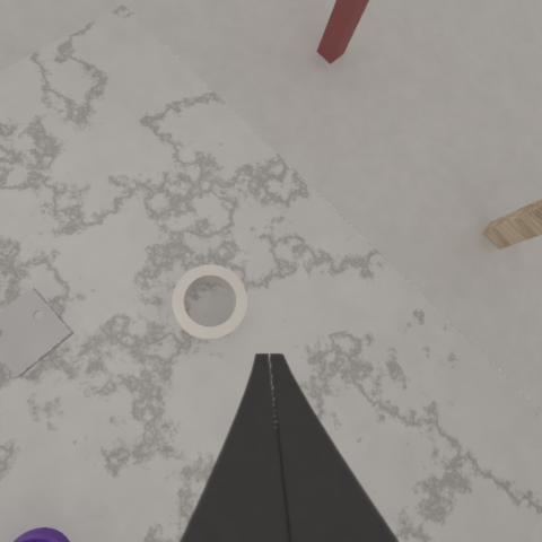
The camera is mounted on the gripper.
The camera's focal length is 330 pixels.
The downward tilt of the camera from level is 71 deg.
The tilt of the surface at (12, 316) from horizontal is 0 deg.
